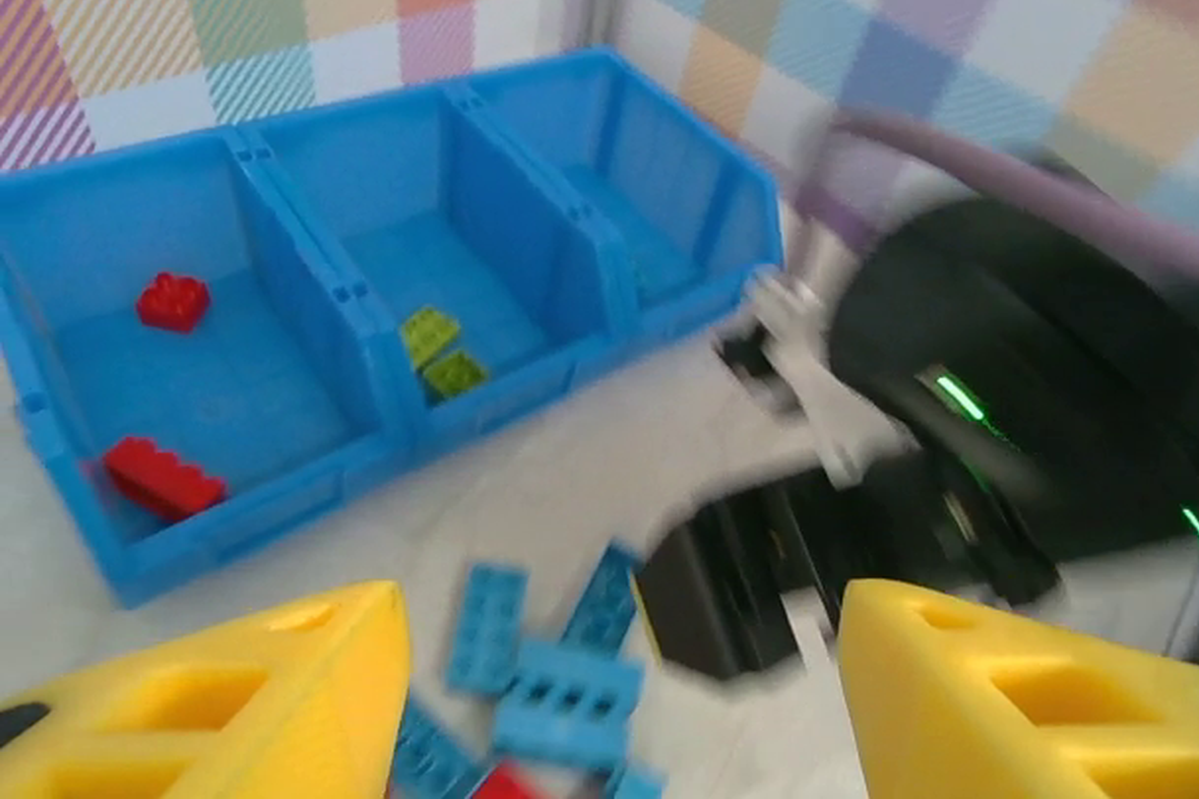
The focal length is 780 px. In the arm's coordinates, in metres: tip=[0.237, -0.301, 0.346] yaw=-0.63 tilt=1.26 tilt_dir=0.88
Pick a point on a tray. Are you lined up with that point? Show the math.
Tray: pixel (237, 522)
Going straight down, the gripper lands: below the image
Gap right in the image ≈ -0.138 m
Gap up in the image ≈ 0.160 m
Image right, in the arm's axes = (cos(yaw), sin(yaw)) = (cos(-0.63), sin(-0.63)) = (0.808, -0.589)
Image up, in the arm's axes = (-sin(yaw), cos(yaw)) = (0.589, 0.808)
Move = gap right × image right + gap up × image up = -0.138 × (0.808, -0.589) + 0.160 × (0.589, 0.808) = (-0.017, 0.211) m
Target = tip + move = (0.237, -0.301) + (-0.017, 0.211) = (0.220, -0.090) m
Distance to move = √((-0.017)² + 0.211²) = 0.212 m
Lined up (within 0.02 m)? 0.212 ≥ 0.02, so no
